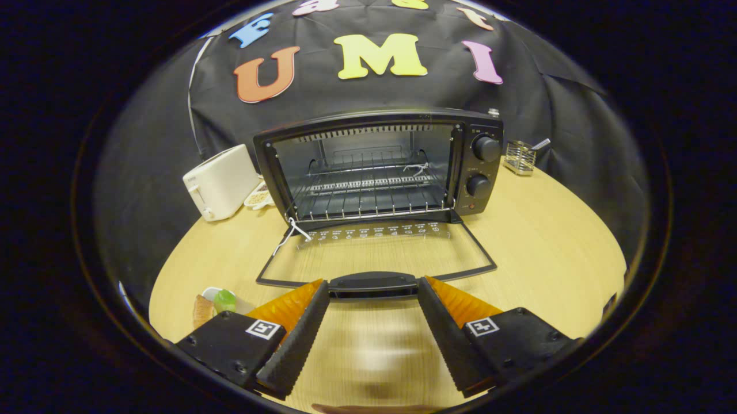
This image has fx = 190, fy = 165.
Question: Tell me the distance from the camera to the spot at pixel <341, 320>. Roughly is fine.
Answer: Around 17 centimetres.

Question: what depth is the spot at pixel <375, 342> at
Roughly is fine.
Answer: Close to 14 centimetres.

Question: depth of the spot at pixel <268, 148>
Roughly is fine.
Answer: About 20 centimetres.

